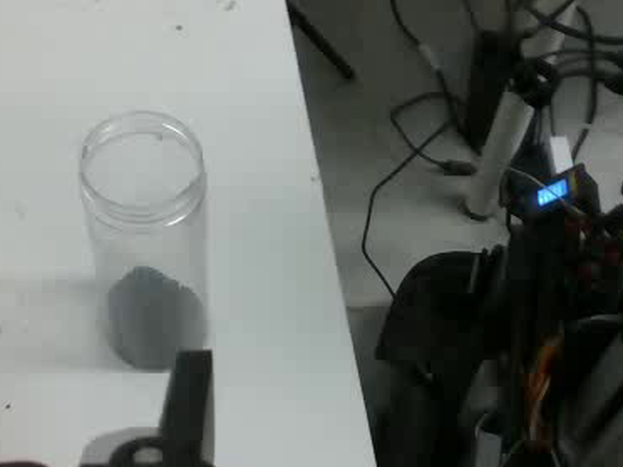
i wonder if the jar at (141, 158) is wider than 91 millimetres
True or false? False
